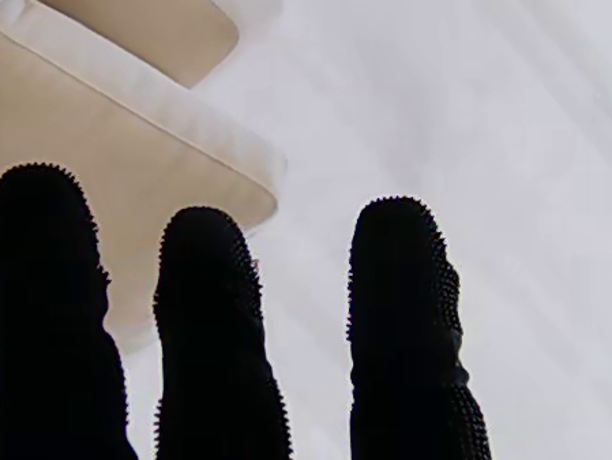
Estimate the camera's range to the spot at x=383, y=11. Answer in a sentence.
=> The spot at x=383, y=11 appears at a camera distance of 580 mm.
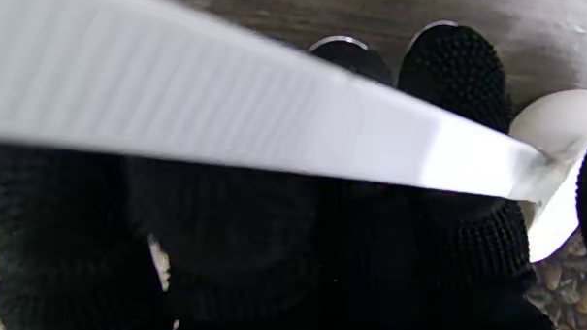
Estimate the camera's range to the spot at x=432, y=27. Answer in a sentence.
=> The spot at x=432, y=27 appears at a camera distance of 90 mm.
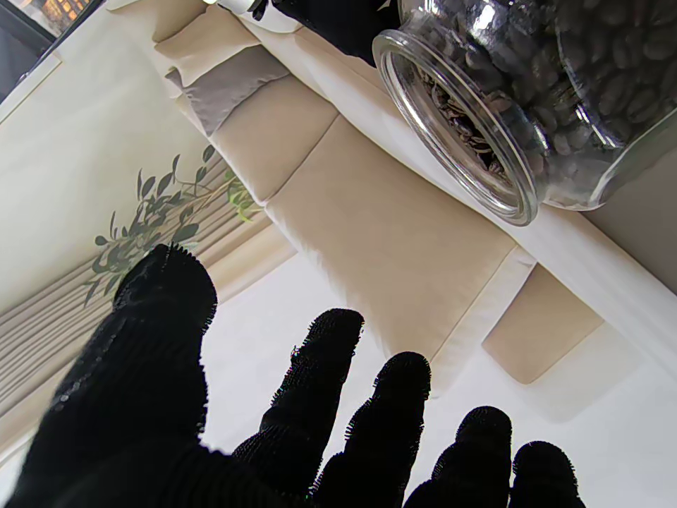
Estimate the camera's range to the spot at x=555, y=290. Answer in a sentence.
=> The spot at x=555, y=290 appears at a camera distance of 424 mm.
